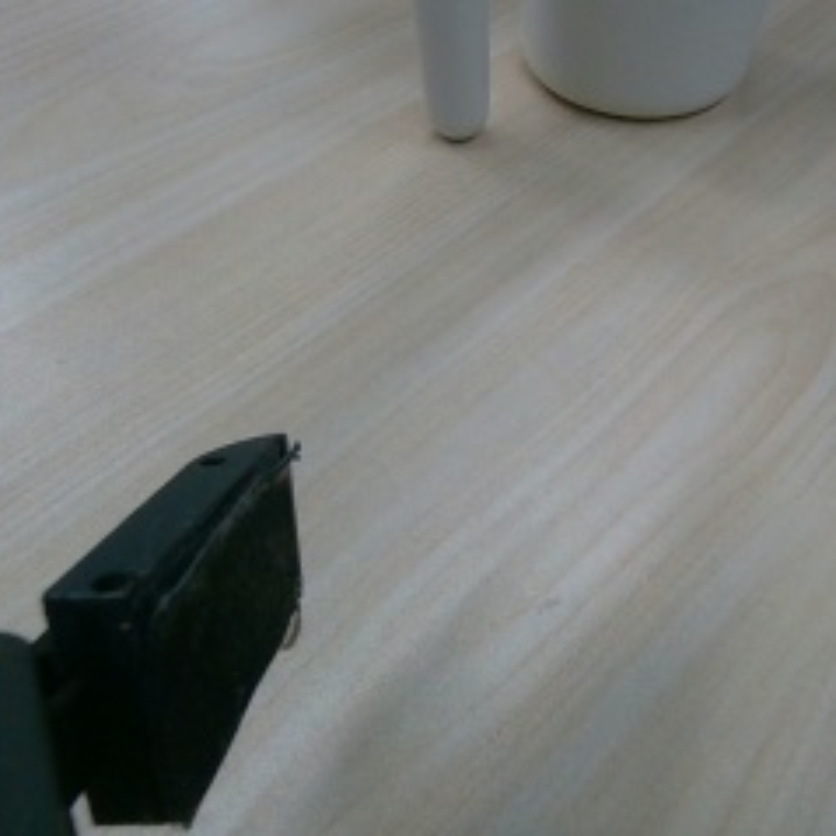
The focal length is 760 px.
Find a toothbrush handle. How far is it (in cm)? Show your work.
Location: (445, 36)
Edge pixels: (424, 71), (487, 71)
Size in the image = 487 − 424 = 63 px
Actual size ≈ 1.6 cm
Depth = focal length × actual size / size in the image = 760 × 1.6 / 63 = 19.3 cm
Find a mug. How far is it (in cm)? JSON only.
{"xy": [645, 61], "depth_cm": 20.4}
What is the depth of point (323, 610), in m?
0.133
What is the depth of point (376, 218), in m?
0.194
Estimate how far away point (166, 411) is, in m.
0.157
